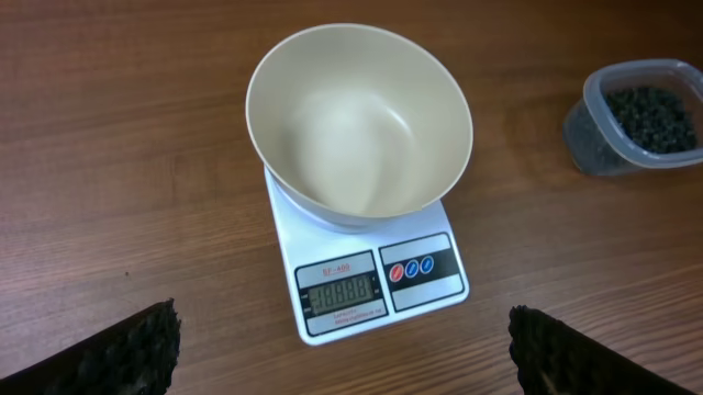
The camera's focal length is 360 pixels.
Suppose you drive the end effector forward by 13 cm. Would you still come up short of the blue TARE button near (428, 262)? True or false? True
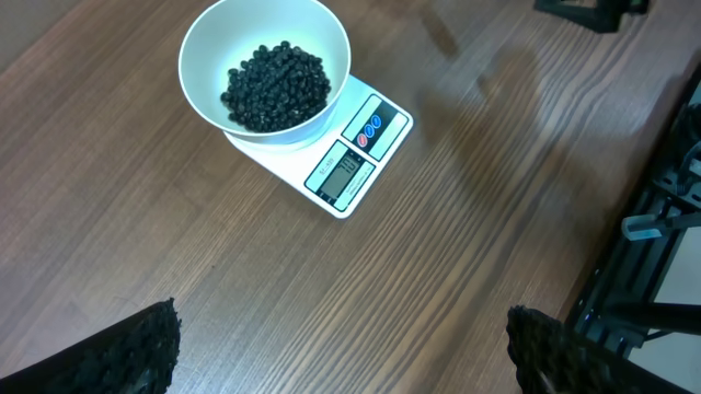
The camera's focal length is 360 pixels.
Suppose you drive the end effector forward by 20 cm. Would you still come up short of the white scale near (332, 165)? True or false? True
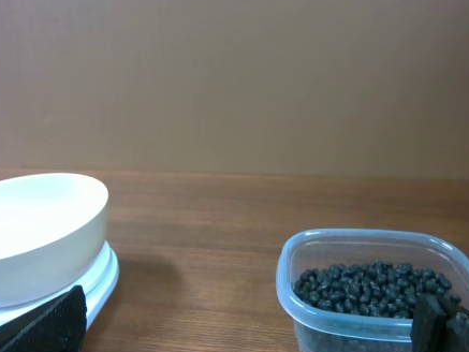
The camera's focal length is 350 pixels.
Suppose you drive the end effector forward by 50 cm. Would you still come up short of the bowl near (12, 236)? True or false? False
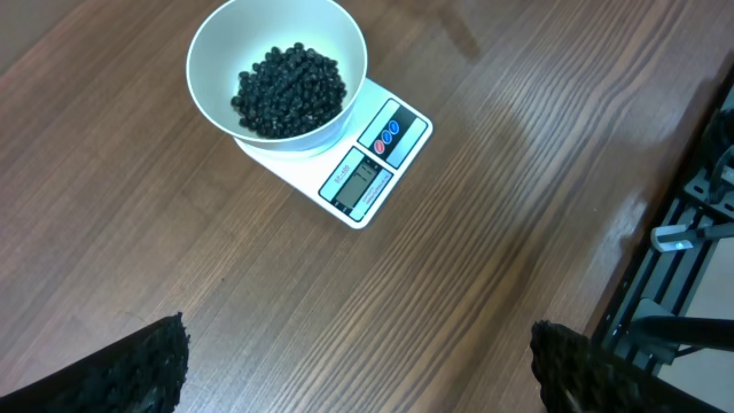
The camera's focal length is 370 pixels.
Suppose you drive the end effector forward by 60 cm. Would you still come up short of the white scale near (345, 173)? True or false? False
